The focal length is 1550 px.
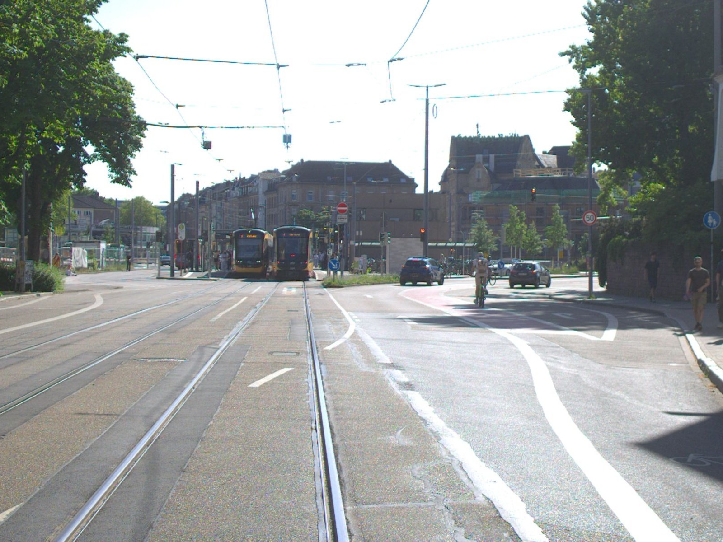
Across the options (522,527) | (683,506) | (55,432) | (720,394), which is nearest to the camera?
(522,527)

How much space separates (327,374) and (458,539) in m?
11.9

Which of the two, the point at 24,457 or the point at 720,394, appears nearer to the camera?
the point at 24,457

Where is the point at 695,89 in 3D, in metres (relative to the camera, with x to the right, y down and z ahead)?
(14.09, -7.62, 65.20)

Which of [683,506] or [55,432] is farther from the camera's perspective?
[55,432]

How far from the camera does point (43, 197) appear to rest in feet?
214

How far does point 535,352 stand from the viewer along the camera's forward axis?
26.5m

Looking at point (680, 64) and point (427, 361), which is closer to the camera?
point (427, 361)

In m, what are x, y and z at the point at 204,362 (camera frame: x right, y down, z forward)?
(-2.19, 1.26, 21.53)

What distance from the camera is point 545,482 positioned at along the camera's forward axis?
34.6 ft

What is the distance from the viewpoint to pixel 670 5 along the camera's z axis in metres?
65.8

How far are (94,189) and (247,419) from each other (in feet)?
184

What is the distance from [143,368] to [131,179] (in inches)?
1847

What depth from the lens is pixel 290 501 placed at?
9578mm

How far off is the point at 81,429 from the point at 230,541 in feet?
17.7

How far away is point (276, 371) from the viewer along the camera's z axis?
785 inches

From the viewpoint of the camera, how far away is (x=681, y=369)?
24205 mm

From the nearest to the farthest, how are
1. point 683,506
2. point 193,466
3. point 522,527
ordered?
1. point 522,527
2. point 683,506
3. point 193,466

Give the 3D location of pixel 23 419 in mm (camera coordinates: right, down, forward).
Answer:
(-3089, 1350, 14170)

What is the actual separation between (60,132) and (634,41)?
26880 mm

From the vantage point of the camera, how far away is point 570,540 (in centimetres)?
836

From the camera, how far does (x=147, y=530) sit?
862 cm

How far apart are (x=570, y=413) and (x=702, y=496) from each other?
6.09 metres
